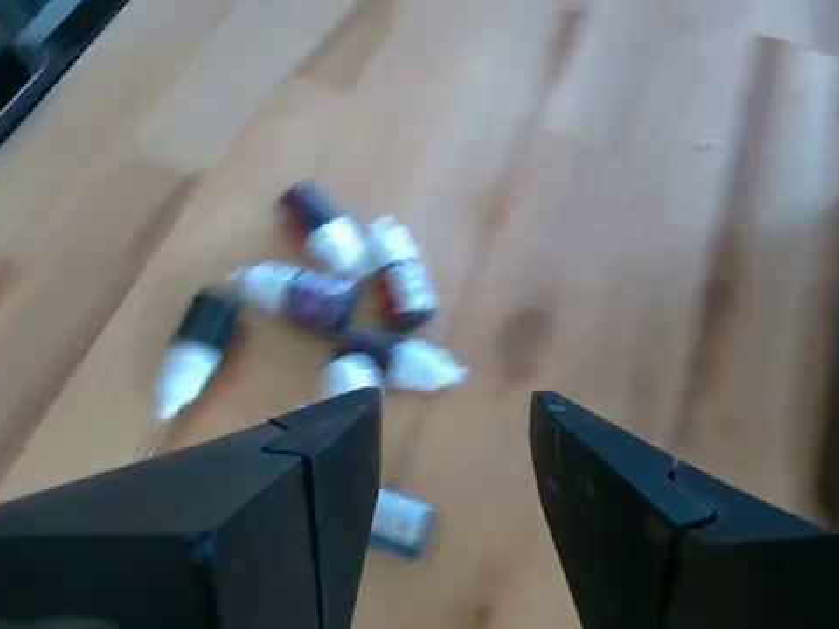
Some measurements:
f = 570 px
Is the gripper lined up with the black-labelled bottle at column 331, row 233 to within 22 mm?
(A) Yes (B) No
B

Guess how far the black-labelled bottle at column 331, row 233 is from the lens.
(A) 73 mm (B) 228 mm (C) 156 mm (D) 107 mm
B

